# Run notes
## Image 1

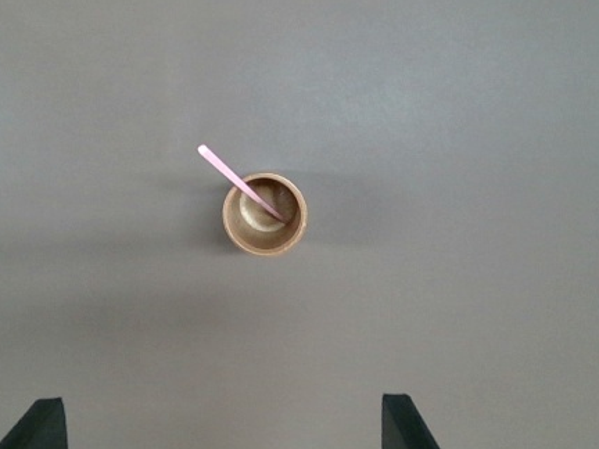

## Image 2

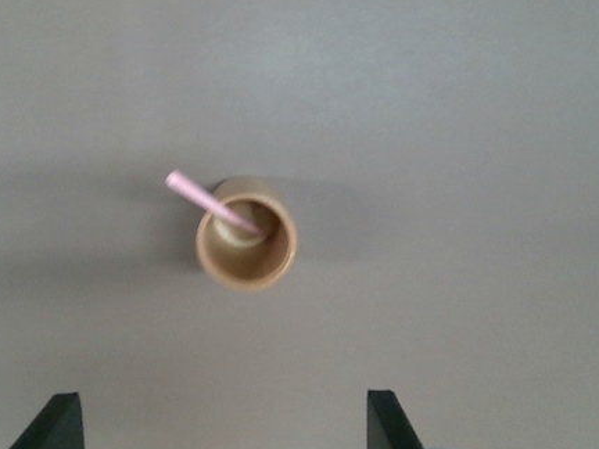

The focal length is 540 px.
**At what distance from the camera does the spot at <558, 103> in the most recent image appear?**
roughly 22.4 inches

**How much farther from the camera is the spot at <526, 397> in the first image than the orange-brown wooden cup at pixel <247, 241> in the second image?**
5.4 inches

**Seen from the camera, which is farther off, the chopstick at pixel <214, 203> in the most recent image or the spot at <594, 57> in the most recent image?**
the spot at <594, 57> in the most recent image

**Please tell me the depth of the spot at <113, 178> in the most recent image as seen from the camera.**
roughly 21.0 inches

